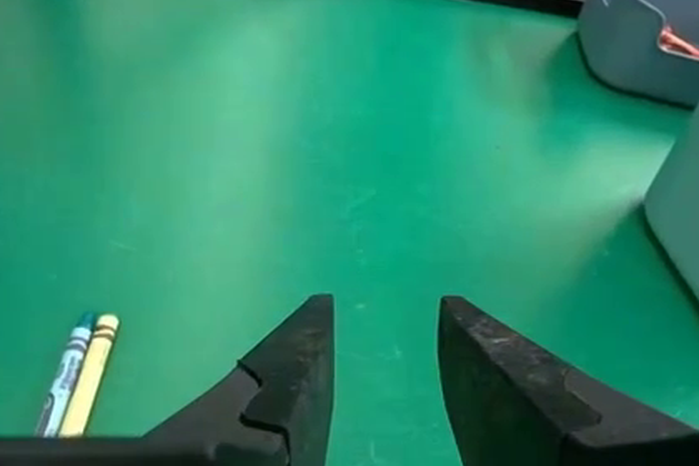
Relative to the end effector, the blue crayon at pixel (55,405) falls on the left.
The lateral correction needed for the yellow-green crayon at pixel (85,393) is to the left.
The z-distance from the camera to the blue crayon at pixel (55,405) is 21.2 centimetres.
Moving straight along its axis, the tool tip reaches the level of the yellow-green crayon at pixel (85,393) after 8.6 centimetres.
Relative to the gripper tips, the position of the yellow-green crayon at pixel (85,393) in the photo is lower.
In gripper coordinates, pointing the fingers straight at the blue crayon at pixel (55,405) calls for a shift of 12.6 centimetres to the left and 8.2 centimetres down.
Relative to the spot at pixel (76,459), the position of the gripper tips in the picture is higher.
